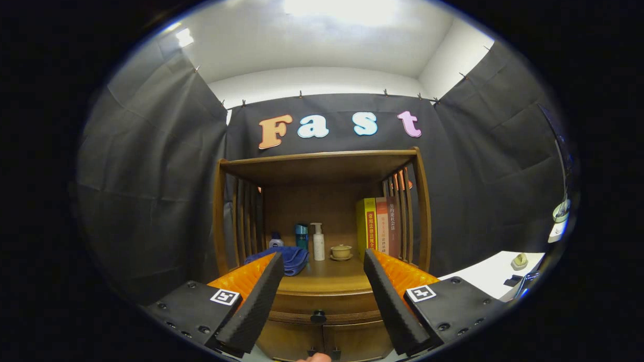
Checking the spot at (375, 160) against the spot at (272, 151), the farther from the camera turns out to be the spot at (272, 151).
The estimated distance from the spot at (375, 160) to the spot at (314, 301) is 1.6ft.
From the viewpoint of this photo, the spot at (342, 78) is 6.3ft away.
Comparing the spot at (314, 301) and the spot at (260, 141), the smaller distance from the camera belongs to the spot at (314, 301).
The vector from the spot at (260, 141) to the spot at (272, 151) has a length of 0.6ft.
